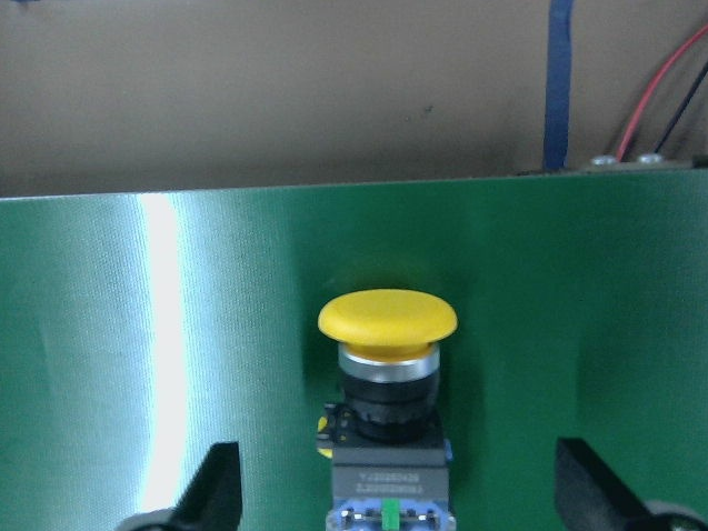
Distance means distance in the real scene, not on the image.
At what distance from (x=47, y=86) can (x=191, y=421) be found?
0.543ft

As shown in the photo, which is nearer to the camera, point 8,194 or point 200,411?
point 200,411

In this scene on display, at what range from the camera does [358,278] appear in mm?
167

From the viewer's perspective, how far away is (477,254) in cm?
16.3

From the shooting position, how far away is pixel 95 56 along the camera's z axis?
8.95 inches

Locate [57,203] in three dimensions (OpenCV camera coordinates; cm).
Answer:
(-9.7, -2.0, 16.8)

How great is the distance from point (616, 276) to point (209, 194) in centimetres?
13.1

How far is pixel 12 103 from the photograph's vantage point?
232mm

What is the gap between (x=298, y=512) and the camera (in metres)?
0.18

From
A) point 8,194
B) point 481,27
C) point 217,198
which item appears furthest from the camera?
point 8,194

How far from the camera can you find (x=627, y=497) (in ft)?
0.37

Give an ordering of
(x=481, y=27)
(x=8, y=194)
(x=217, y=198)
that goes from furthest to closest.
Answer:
(x=8, y=194) > (x=481, y=27) > (x=217, y=198)

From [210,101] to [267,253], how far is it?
9.8cm

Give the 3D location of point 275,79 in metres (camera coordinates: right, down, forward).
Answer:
(-0.034, -0.081, 0.225)

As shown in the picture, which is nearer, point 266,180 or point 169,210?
point 169,210

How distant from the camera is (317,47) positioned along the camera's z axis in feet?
0.73

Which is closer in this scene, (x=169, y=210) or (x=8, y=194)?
(x=169, y=210)

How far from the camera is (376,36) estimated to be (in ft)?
0.72

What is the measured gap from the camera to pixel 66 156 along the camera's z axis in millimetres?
235

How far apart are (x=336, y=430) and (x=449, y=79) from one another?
0.501ft

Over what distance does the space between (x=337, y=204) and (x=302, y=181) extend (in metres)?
0.07

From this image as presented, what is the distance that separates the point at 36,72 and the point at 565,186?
0.745ft

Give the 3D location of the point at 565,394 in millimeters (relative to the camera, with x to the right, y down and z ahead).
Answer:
(70, 43, 169)
